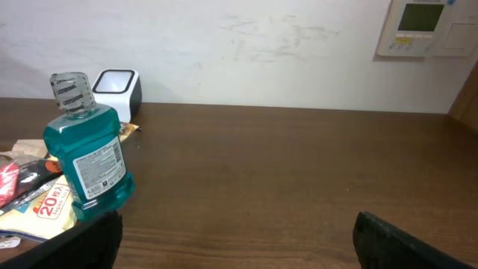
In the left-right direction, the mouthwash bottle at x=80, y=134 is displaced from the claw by 16.1 cm left.
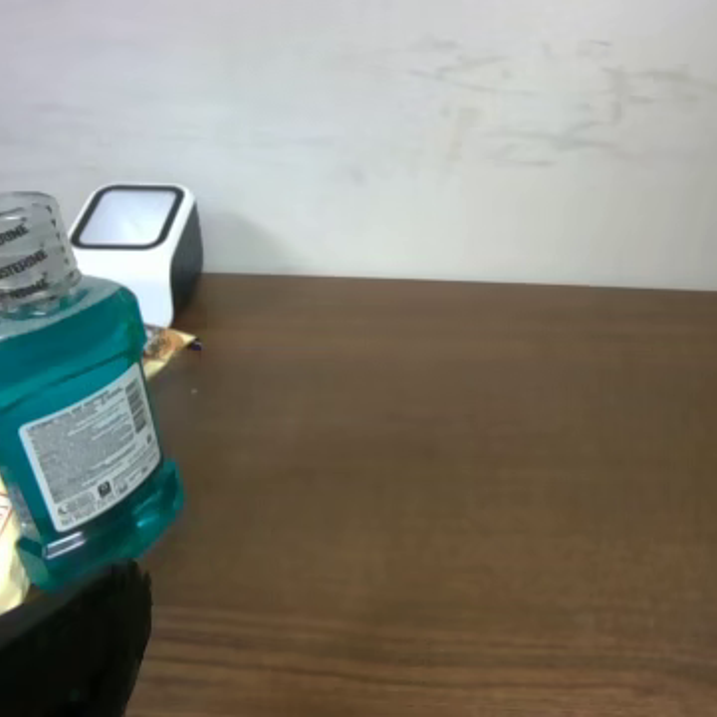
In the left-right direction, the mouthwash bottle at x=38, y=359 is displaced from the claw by 16.1 cm left.
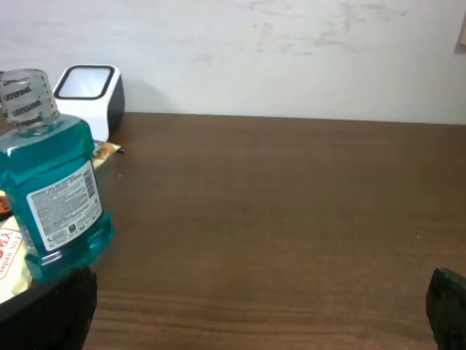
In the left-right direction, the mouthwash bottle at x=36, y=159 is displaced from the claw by 16.1 cm left.
